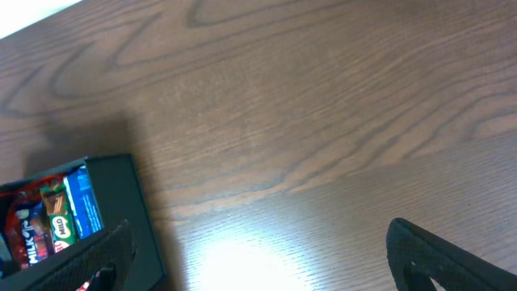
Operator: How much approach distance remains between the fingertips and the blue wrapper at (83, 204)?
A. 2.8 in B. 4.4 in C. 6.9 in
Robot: C
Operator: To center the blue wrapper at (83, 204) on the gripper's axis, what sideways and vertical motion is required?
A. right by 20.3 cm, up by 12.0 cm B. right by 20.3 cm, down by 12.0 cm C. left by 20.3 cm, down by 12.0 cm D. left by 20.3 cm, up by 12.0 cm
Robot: C
